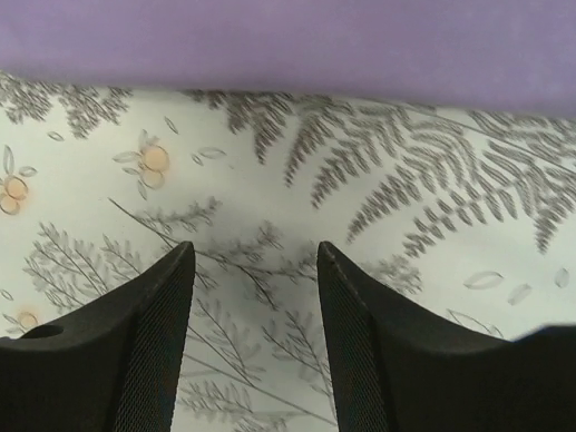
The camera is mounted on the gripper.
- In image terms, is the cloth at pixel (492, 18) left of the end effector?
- No.
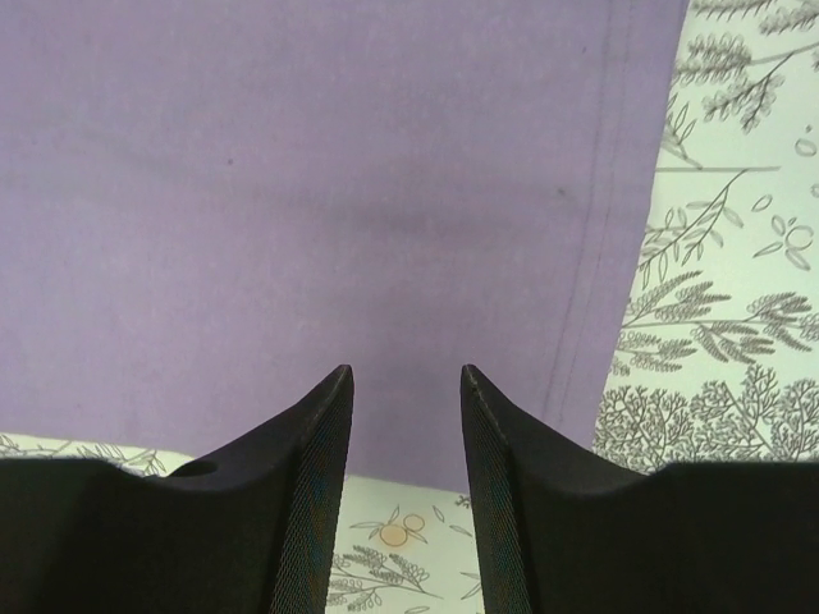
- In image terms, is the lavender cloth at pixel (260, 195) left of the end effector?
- Yes.
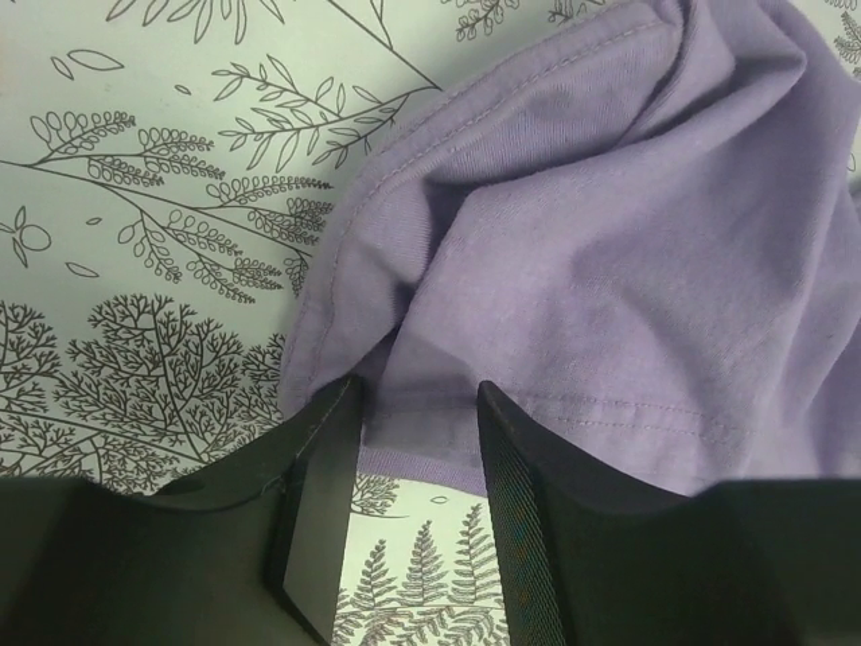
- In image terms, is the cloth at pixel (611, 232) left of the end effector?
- No.
